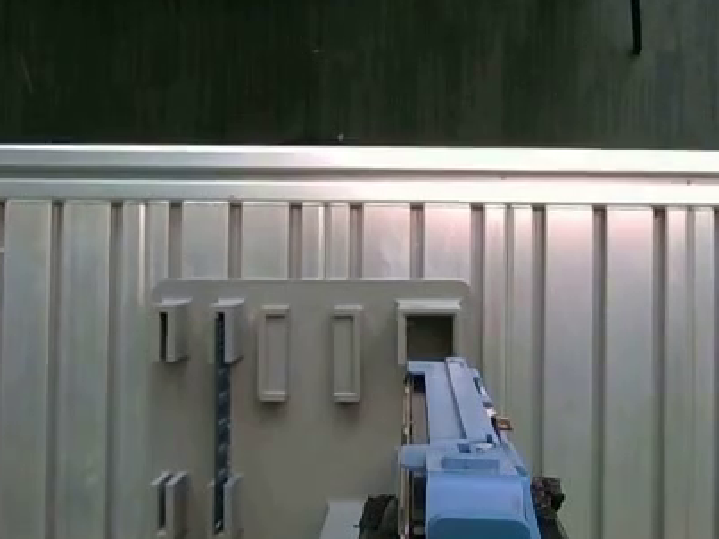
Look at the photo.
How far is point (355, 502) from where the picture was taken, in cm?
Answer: About 46.0 cm.
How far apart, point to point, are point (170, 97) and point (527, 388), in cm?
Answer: It's about 104.1 cm.
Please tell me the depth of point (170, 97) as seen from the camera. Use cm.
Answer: Roughly 130.7 cm.
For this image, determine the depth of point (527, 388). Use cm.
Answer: 45.7 cm, roughly.
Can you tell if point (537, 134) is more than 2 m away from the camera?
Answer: no
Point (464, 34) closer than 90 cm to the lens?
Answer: no
